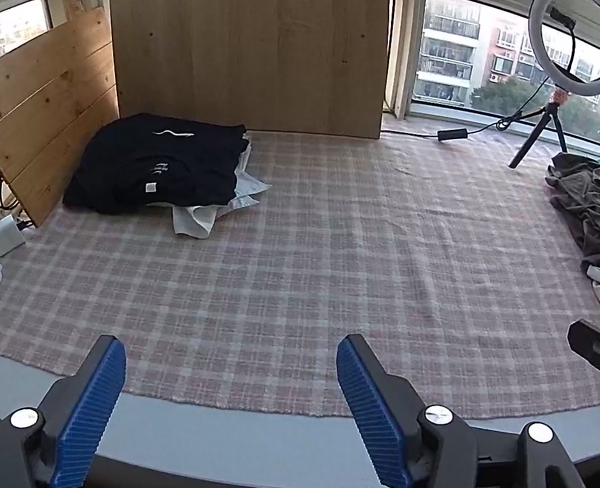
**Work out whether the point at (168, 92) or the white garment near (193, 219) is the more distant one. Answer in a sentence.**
Between the point at (168, 92) and the white garment near (193, 219), the greater distance from the camera belongs to the point at (168, 92).

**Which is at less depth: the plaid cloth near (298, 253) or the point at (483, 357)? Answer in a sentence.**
Of the plaid cloth near (298, 253) and the point at (483, 357), the shallower in depth is the point at (483, 357).

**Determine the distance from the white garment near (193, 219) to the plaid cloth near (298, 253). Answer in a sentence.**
The distance from the white garment near (193, 219) to the plaid cloth near (298, 253) is 142 mm.

